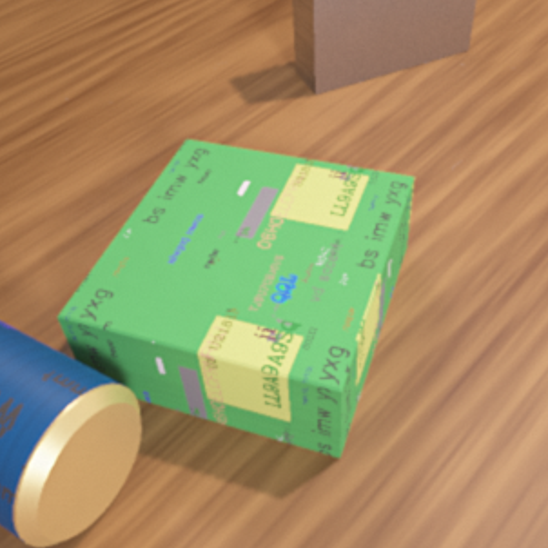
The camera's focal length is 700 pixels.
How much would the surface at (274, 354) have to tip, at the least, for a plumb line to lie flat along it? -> ~90°
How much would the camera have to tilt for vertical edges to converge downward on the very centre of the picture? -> ~44°
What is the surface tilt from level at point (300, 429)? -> ~90°
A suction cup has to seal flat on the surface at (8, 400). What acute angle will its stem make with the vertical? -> ~6°
